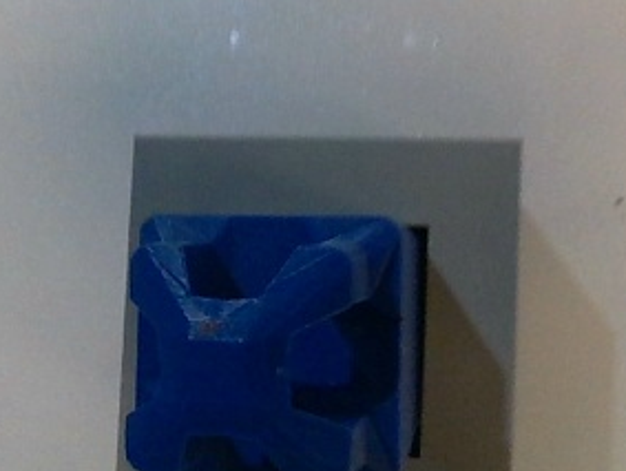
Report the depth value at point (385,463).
I'd say 14.1cm.
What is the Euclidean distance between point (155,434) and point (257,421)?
Roughly 1.6cm.
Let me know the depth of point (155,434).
About 12.6cm.
